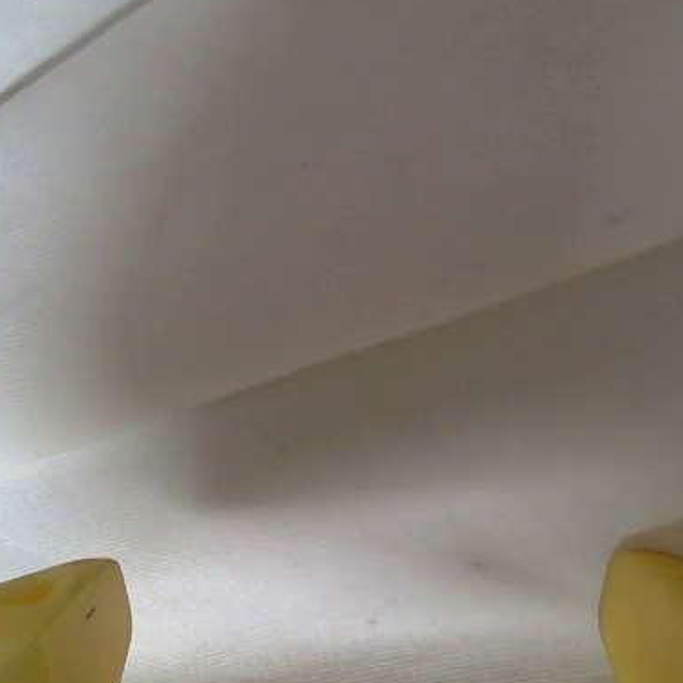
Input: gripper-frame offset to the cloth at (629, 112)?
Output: right 3.1 centimetres / up 5.9 centimetres / forward 1.6 centimetres
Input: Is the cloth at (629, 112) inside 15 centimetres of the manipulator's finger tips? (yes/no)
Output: yes
